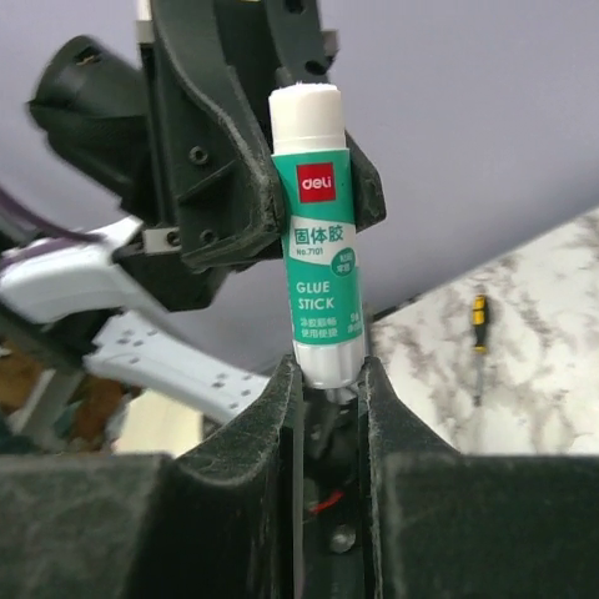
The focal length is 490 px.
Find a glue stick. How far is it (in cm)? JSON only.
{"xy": [310, 149], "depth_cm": 11.2}
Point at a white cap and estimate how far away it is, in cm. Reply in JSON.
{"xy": [307, 117], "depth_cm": 11.1}
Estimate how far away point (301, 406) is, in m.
0.106
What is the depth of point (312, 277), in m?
0.119
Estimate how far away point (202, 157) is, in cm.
17.6
